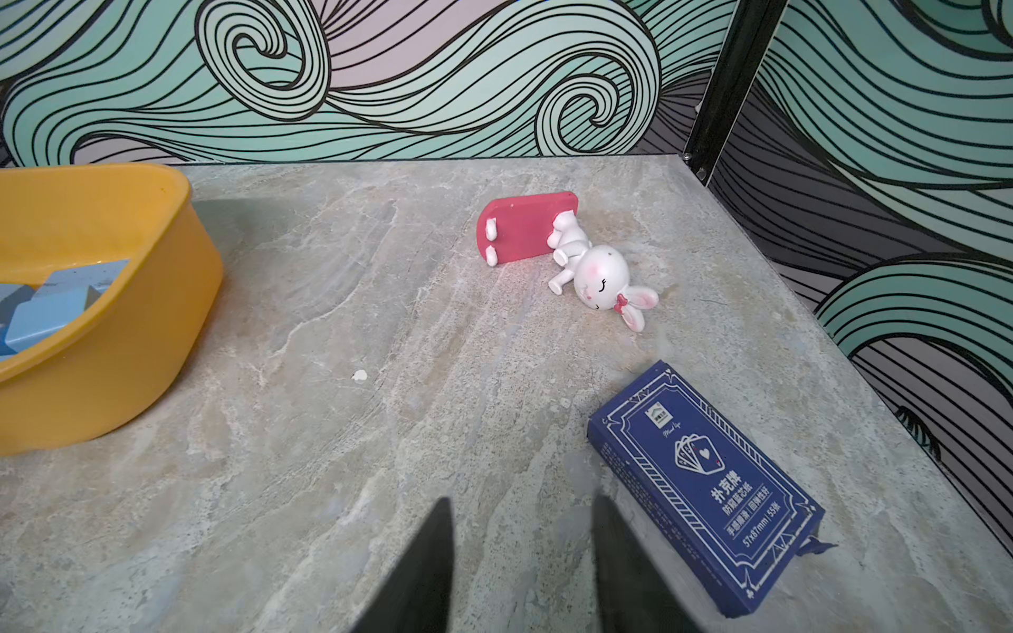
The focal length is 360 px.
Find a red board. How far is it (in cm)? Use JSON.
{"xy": [525, 214], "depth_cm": 26.1}
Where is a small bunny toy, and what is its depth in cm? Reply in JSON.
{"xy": [596, 269], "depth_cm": 24.2}
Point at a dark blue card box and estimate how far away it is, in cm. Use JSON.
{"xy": [736, 517], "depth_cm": 15.9}
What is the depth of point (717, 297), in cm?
28.2
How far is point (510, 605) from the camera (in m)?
0.149
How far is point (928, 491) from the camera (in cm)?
19.3
